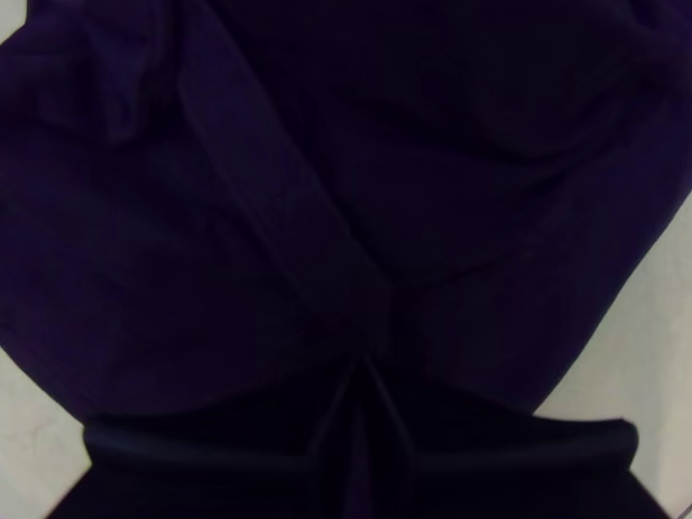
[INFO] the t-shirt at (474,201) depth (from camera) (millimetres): 113
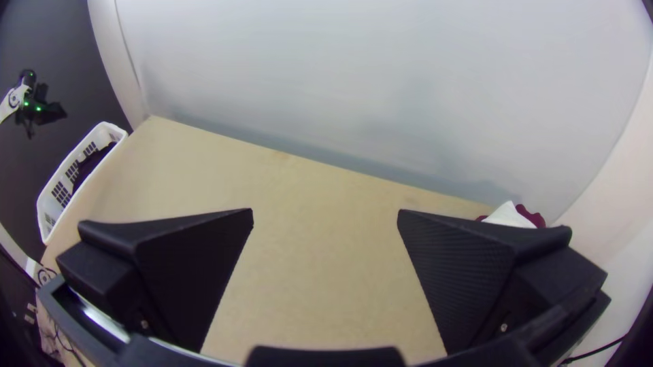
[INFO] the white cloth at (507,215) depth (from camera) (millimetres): 327
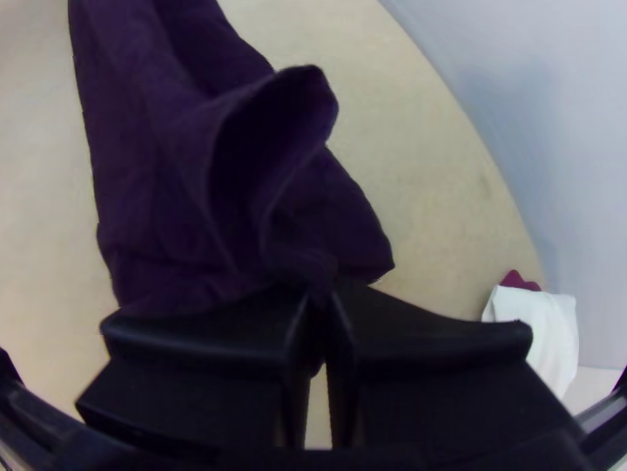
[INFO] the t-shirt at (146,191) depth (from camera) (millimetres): 189
